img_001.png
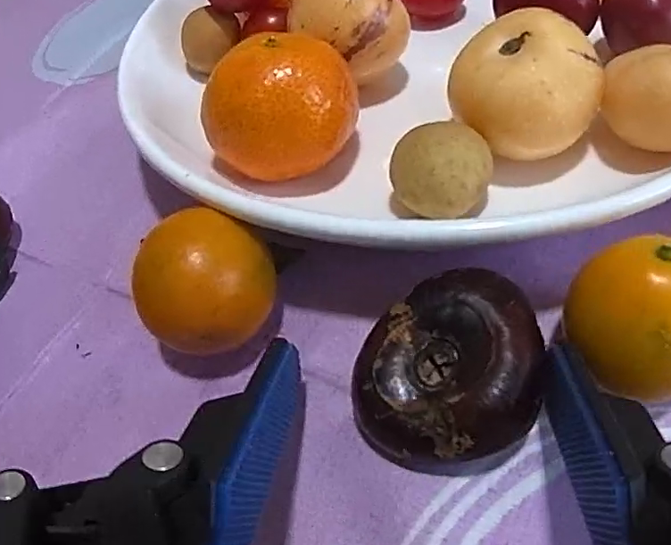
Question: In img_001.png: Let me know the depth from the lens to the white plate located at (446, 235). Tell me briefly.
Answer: Estimated at 0.115 m.

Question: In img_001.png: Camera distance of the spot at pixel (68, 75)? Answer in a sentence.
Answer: It's 0.277 m away.

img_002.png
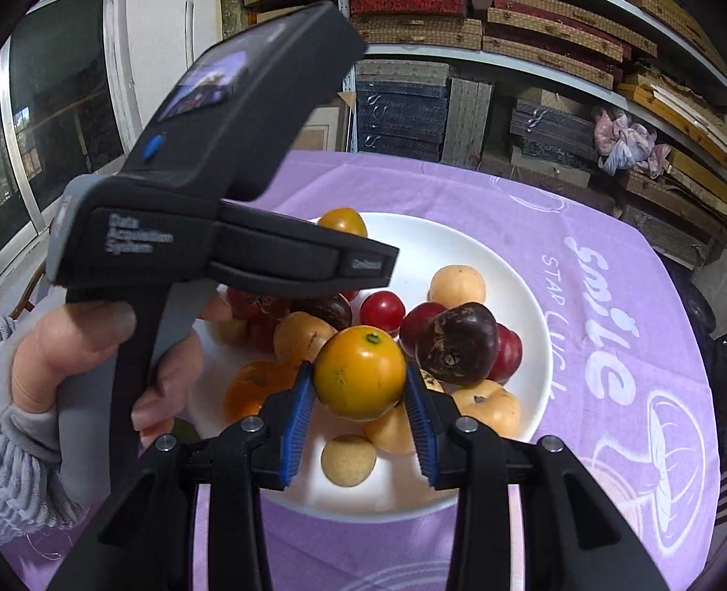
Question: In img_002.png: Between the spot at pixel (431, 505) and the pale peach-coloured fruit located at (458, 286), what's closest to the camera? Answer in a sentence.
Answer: The spot at pixel (431, 505) is nearer the lens.

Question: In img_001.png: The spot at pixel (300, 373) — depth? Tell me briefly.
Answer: About 0.144 m.

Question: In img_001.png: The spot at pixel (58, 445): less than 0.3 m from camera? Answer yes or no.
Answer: yes

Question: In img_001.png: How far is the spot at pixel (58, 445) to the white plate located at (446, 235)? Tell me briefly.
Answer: Approximately 0.126 m.

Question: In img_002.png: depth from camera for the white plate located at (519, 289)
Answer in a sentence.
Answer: The depth is 0.206 m.

